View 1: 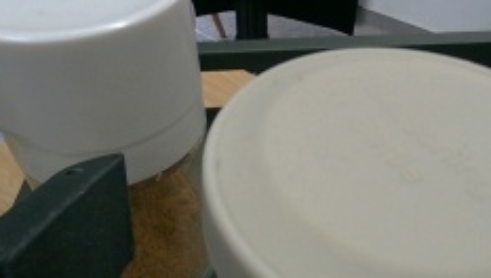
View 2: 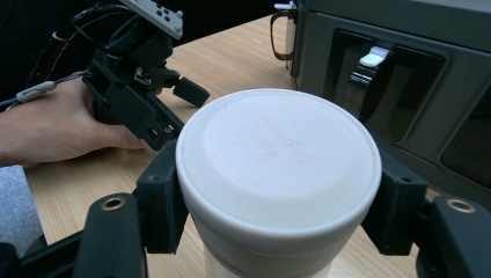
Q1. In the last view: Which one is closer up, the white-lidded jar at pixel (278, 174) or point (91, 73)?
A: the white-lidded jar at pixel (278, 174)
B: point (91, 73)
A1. A

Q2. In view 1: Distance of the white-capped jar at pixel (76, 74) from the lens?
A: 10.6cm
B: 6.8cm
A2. A

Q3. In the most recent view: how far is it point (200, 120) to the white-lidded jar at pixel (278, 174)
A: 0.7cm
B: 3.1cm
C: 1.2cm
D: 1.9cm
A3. B

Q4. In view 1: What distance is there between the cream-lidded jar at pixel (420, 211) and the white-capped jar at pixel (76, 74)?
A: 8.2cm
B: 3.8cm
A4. A

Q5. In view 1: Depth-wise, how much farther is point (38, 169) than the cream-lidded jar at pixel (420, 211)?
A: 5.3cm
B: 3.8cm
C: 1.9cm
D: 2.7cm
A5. A

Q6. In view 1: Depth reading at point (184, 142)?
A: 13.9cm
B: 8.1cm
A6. A

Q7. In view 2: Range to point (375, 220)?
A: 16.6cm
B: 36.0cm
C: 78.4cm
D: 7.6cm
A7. D

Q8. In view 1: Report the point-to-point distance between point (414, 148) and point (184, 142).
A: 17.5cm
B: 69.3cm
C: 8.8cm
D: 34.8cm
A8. C

